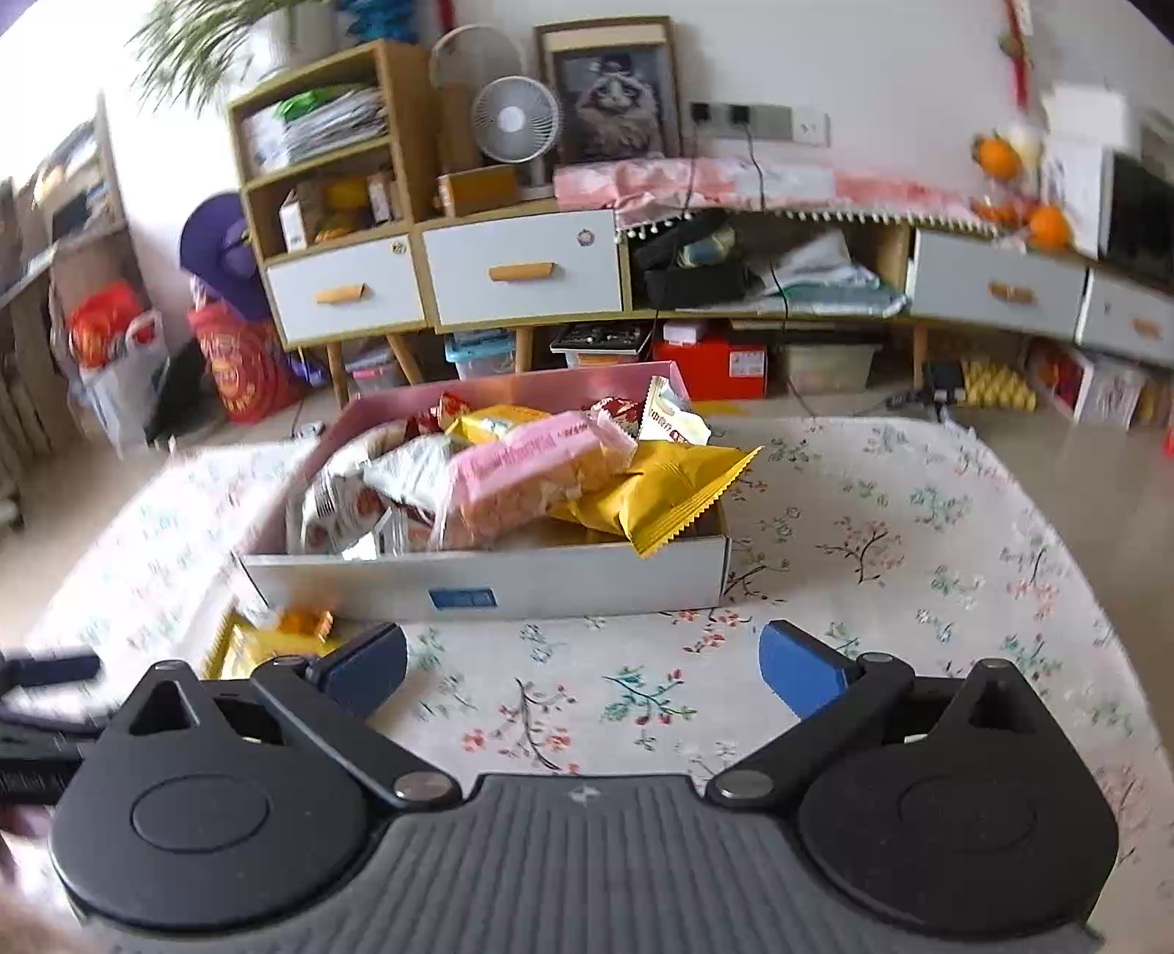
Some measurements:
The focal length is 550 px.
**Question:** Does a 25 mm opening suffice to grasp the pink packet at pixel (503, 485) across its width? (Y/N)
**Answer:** N.

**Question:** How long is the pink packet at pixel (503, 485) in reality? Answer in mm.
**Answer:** About 91 mm.

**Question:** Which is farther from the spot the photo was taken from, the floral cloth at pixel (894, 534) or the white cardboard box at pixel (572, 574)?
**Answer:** The floral cloth.

